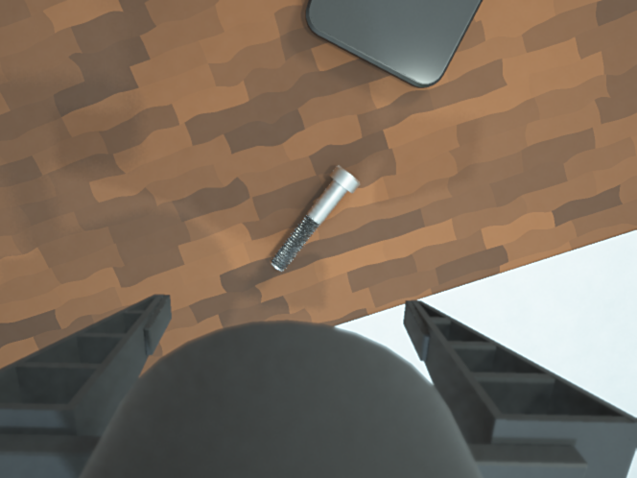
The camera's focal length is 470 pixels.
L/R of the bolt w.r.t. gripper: right
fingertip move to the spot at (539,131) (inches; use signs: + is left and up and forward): -5.2, +2.1, +4.0
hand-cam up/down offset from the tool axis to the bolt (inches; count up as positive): +0.5
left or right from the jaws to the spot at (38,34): left
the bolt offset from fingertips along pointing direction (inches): 3.3
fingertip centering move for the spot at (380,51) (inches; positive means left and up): -1.7, +3.6
